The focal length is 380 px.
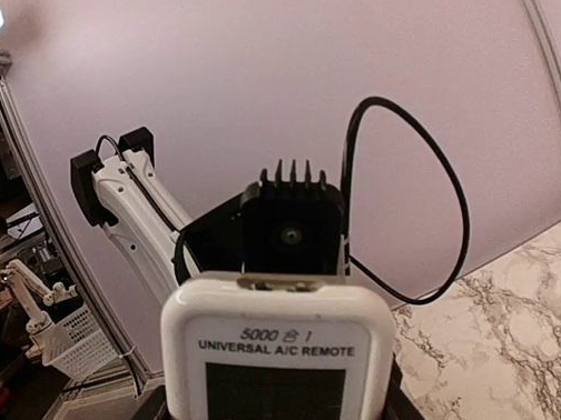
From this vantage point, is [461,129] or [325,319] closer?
[325,319]

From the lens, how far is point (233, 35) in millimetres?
598

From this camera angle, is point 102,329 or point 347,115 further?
point 102,329

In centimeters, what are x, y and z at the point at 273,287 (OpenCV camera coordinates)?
(-0.1, 1.5, 7.5)

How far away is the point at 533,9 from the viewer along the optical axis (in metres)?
0.587

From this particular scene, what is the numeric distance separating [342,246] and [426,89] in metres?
0.588

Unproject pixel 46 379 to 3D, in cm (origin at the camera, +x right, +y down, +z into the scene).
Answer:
(-166.0, 122.4, 220.7)

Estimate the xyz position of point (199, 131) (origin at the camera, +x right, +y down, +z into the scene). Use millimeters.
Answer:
(-135, -132, 629)

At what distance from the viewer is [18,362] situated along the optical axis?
2509 millimetres

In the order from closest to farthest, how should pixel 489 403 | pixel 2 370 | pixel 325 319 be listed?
pixel 325 319, pixel 489 403, pixel 2 370

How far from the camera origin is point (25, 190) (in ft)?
2.520

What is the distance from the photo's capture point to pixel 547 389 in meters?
0.319

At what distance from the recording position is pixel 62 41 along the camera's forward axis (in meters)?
0.582

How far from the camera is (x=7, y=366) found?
2.434 metres

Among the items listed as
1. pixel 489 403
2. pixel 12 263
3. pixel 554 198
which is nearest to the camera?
pixel 489 403

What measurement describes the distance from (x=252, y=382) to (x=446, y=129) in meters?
0.674

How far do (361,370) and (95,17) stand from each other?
28.41 inches

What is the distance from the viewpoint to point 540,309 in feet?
1.439

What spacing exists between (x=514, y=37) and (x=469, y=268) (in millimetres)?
472

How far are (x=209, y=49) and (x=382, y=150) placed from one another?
34.2 cm

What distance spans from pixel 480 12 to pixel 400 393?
760 millimetres

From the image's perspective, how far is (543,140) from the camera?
0.658 metres

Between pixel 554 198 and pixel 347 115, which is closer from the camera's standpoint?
pixel 347 115
